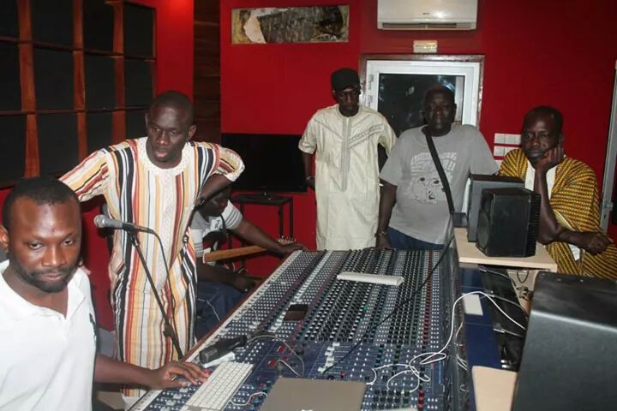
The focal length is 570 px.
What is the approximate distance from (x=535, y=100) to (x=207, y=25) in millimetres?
3546

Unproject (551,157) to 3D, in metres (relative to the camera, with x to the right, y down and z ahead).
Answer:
(1.23, -0.24, 2.87)

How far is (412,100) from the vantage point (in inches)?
236

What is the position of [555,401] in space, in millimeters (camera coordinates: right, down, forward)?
(445, 352, 1021)

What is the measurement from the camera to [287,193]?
636 centimetres

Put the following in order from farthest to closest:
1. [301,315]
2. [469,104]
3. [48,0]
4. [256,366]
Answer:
[469,104] → [48,0] → [301,315] → [256,366]

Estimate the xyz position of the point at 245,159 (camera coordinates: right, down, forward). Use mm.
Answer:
(-686, -499, 6184)

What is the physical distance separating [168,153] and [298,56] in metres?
4.00

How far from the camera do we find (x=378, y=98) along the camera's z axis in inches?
239

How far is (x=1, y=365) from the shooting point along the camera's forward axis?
1.45m

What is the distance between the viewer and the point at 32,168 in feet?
13.2

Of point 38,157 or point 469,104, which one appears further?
point 469,104

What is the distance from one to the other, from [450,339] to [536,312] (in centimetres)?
91

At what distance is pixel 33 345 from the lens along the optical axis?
153 centimetres

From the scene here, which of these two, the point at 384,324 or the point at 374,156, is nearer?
the point at 384,324

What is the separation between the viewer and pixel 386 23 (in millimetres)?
5742

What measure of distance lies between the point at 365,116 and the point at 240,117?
2.39 m

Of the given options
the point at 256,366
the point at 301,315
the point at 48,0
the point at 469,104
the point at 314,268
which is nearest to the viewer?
the point at 256,366

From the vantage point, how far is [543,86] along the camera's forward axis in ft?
18.6

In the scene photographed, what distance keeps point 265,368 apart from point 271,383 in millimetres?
98

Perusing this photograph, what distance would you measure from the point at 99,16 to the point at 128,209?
8.89 ft

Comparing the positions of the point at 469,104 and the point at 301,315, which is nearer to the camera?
the point at 301,315

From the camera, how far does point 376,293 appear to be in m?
2.45
